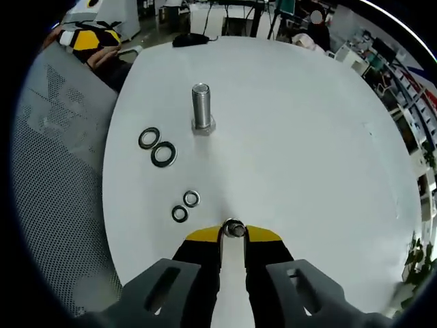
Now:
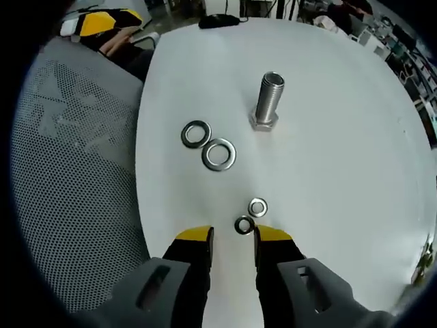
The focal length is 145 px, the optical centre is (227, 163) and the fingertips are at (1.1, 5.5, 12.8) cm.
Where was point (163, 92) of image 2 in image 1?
[131, 104]
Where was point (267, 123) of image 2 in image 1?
[205, 127]
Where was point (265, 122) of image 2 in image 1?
[203, 127]
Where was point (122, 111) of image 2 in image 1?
[98, 117]
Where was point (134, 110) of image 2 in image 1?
[107, 117]
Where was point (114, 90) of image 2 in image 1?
[93, 99]
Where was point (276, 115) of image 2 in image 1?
[213, 120]
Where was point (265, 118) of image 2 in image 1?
[203, 123]
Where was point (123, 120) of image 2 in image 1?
[98, 125]
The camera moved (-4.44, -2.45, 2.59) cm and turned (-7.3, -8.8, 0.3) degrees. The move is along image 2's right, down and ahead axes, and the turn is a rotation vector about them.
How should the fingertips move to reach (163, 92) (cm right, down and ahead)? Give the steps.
Same point in image 1: (131, 104)
Lens distortion: too large to triangulate
Depth: about 19.0 cm
Right of the camera: about -9.9 cm
Down from the camera: about -11.0 cm
Offset = (right, down, depth) - fingertips = (-9.9, -11.0, 19.0) - (1.1, 5.5, 12.8) = (-11.0, -16.5, 6.2) cm
Between the fingers? no
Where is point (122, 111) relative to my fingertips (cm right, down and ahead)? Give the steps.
Same point in image 1: (98, 117)
Lens distortion: too large to triangulate
Depth: about 17.0 cm
Right of the camera: about -16.2 cm
Down from the camera: about -8.1 cm
Offset = (right, down, depth) - fingertips = (-16.2, -8.1, 17.0) - (1.1, 5.5, 12.8) = (-17.3, -13.6, 4.2) cm
Between the fingers? no
